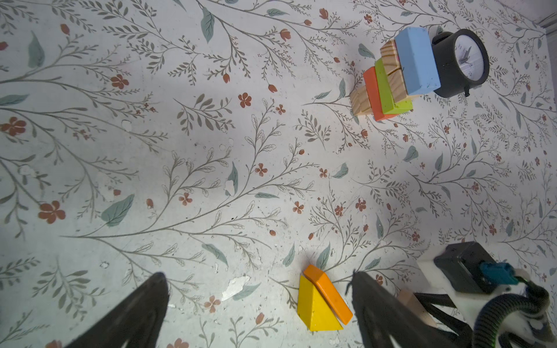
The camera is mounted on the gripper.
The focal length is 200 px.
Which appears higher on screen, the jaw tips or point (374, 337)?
In the image, the jaw tips appear higher than point (374, 337).
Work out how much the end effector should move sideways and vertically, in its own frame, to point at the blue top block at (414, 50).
You'd move 15.4 cm right and 10.2 cm up.
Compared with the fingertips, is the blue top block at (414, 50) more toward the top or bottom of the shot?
The blue top block at (414, 50) is closer to the top edge than the fingertips.
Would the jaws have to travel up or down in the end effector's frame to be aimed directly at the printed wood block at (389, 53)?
Move the gripper up.
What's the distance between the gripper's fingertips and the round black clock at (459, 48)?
I'd put it at 45.0 cm.
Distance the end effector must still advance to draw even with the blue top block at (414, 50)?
Still 16.0 cm.
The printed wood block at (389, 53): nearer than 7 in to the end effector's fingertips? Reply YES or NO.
NO
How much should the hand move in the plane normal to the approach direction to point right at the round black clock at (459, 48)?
It's 31.9 cm right and 11.2 cm up.
